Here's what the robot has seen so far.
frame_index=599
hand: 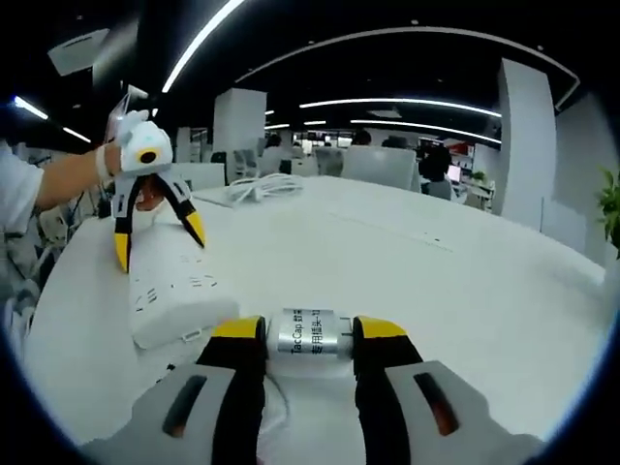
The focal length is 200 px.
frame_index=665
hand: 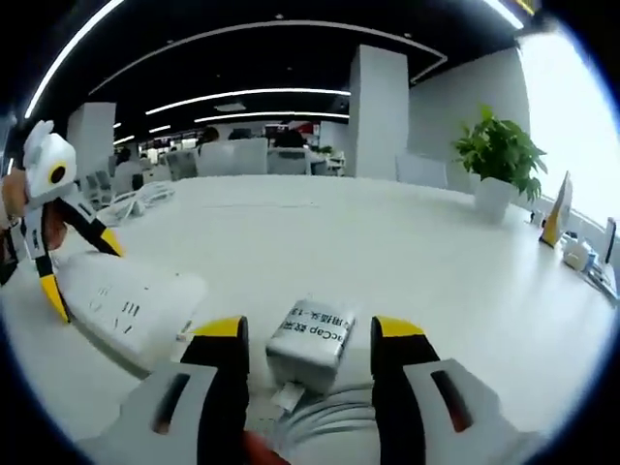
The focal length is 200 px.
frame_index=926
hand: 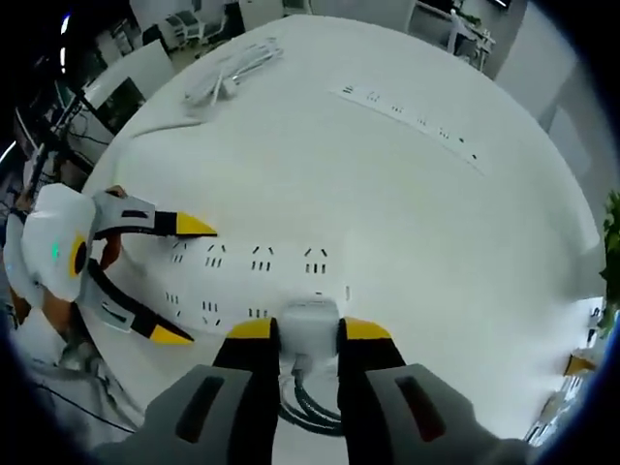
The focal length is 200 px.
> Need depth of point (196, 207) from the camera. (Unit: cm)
Estimated at 21.6 cm.
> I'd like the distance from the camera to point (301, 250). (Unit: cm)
Looks like 19.6 cm.
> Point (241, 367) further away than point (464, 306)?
no
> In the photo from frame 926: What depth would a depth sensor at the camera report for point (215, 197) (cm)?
That's 21.8 cm.
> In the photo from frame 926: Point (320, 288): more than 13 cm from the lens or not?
yes
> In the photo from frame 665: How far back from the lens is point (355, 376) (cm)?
I'd say 9.5 cm.
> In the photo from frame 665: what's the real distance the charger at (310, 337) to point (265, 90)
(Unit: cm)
Straight line: 508.3 cm.
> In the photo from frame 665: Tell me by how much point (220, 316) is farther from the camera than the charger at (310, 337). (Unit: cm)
4.9 cm farther.
